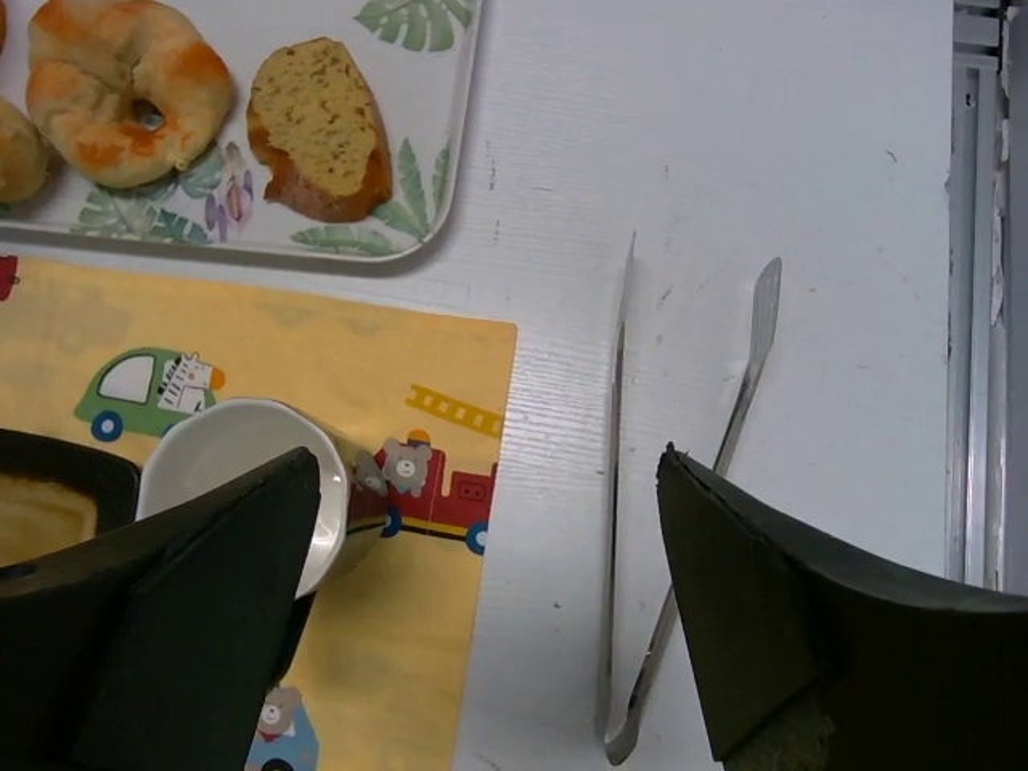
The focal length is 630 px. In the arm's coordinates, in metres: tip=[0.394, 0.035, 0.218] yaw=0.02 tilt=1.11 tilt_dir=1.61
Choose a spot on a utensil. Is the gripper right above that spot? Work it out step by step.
Utensil: pixel (619, 746)
Going straight down, the gripper lands at: (511, 506)
Offset right in the picture ≈ 0.058 m
Offset up in the picture ≈ -0.123 m
Picture right, in the arm's axes = (cos(yaw), sin(yaw)) = (cos(0.02), sin(0.02)) = (1.000, 0.020)
Picture up, in the arm's axes = (-sin(yaw), cos(yaw)) = (-0.020, 1.000)
Move = offset right * picture right + offset up * picture up = 0.058 * (1.000, 0.020) + (-0.123) * (-0.020, 1.000) = (0.060, -0.122) m
New position = tip + move = (0.394, 0.035) + (0.060, -0.122) = (0.454, -0.087) m
Distance to move = sqrt(0.060^2 + (-0.122)^2) = 0.136 m
Lined up (within 0.02 m)? 0.136 >= 0.02, so no
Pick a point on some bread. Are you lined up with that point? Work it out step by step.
Bread: pixel (315, 129)
Going straight down, the gripper lands at: (511, 506)
Offset right in the picture ≈ -0.115 m
Offset up in the picture ≈ 0.210 m
Picture right, in the arm's axes = (cos(yaw), sin(yaw)) = (cos(0.02), sin(0.02)) = (1.000, 0.020)
Picture up, in the arm's axes = (-sin(yaw), cos(yaw)) = (-0.020, 1.000)
Move = offset right * picture right + offset up * picture up = -0.115 * (1.000, 0.020) + 0.210 * (-0.020, 1.000) = (-0.119, 0.208) m
New position = tip + move = (0.394, 0.035) + (-0.119, 0.208) = (0.275, 0.243) m
Distance to move = sqrt((-0.119)^2 + 0.208^2) = 0.240 m
Lined up (within 0.02 m)? 0.240 >= 0.02, so no
